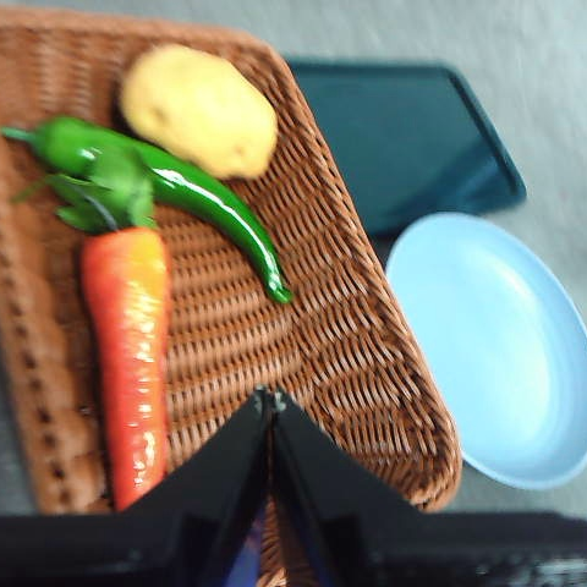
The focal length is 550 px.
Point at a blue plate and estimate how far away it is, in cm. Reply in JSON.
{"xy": [495, 323], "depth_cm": 43.0}
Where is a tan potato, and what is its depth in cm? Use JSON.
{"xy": [185, 98], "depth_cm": 29.3}
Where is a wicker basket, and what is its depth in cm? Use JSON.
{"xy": [14, 66], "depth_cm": 28.6}
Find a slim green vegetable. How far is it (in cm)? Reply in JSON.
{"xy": [73, 146], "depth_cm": 28.5}
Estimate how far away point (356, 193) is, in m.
0.418
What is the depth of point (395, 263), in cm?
39.7
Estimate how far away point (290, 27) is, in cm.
47.2
